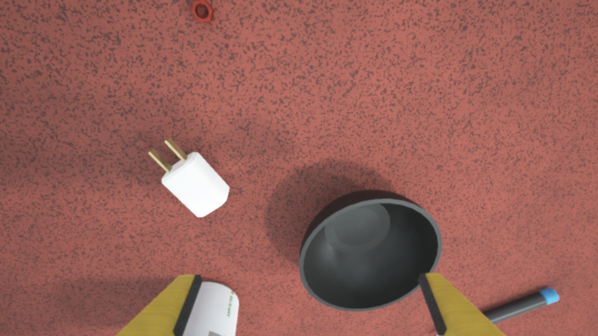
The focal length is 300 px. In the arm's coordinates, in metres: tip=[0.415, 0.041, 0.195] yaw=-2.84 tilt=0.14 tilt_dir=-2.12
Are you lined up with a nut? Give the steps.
Nut: pixel (197, 15)
Spot straight below the gripper: (295, 175)
Offset right in the image: about -0.050 m
Offset up in the image: about 0.098 m
Image right, in the arm's axes = (cos(yaw), sin(yaw)) = (cos(-2.84), sin(-2.84)) = (-0.955, -0.297)
Image up, in the arm's axes = (-sin(yaw), cos(yaw)) = (0.297, -0.955)
Move = offset right * image right + offset up * image up = -0.050 * (-0.955, -0.297) + 0.098 * (0.297, -0.955) = (0.077, -0.079) m
New position = tip + move = (0.415, 0.041) + (0.077, -0.079) = (0.492, -0.038) m
Length of the move = sqrt(0.077^2 + (-0.079)^2) = 0.110 m
Lined up (within 0.02 m)? 0.110 >= 0.02, so no
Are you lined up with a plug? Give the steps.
Plug: pixel (192, 181)
Spot straight below the gripper: (295, 175)
Offset right in the image: about -0.064 m
Offset up in the image: about 0.010 m (measured in the arm's xy plane; from this camera angle, the point appears below the landing spot)
Image right, in the arm's axes = (cos(yaw), sin(yaw)) = (cos(-2.84), sin(-2.84)) = (-0.955, -0.297)
Image up, in the arm's axes = (-sin(yaw), cos(yaw)) = (0.297, -0.955)
Move = offset right * image right + offset up * image up = -0.064 * (-0.955, -0.297) + 0.010 * (0.297, -0.955) = (0.064, 0.009) m
New position = tip + move = (0.415, 0.041) + (0.064, 0.009) = (0.479, 0.050) m
Length of the move = sqrt(0.064^2 + 0.009^2) = 0.065 m
Lined up (within 0.02 m)? 0.065 >= 0.02, so no
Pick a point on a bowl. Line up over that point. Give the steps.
Bowl: pixel (368, 250)
Spot straight below the gripper: (295, 175)
Offset right in the image: about 0.059 m
Offset up in the image: about -0.072 m
Image right, in the arm's axes = (cos(yaw), sin(yaw)) = (cos(-2.84), sin(-2.84)) = (-0.955, -0.297)
Image up, in the arm's axes = (-sin(yaw), cos(yaw)) = (0.297, -0.955)
Move = offset right * image right + offset up * image up = 0.059 * (-0.955, -0.297) + (-0.072) * (0.297, -0.955) = (-0.078, 0.051) m
New position = tip + move = (0.415, 0.041) + (-0.078, 0.051) = (0.337, 0.092) m
Length of the move = sqrt((-0.078)^2 + 0.051^2) = 0.093 m
Lined up before the move (within 0.02 m)? 0.093 >= 0.02, so no
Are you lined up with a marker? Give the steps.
Marker: pixel (518, 306)
Spot straight below the gripper: (295, 175)
Offset right in the image: about 0.225 m
Offset up in the image: about -0.157 m
Image right, in the arm's axes = (cos(yaw), sin(yaw)) = (cos(-2.84), sin(-2.84)) = (-0.955, -0.297)
Image up, in the arm's axes = (-sin(yaw), cos(yaw)) = (0.297, -0.955)
Move = offset right * image right + offset up * image up = 0.225 * (-0.955, -0.297) + (-0.157) * (0.297, -0.955) = (-0.262, 0.083) m
New position = tip + move = (0.415, 0.041) + (-0.262, 0.083) = (0.153, 0.124) m
Length of the move = sqrt((-0.262)^2 + 0.083^2) = 0.275 m
Lined up (within 0.02 m)? 0.275 >= 0.02, so no
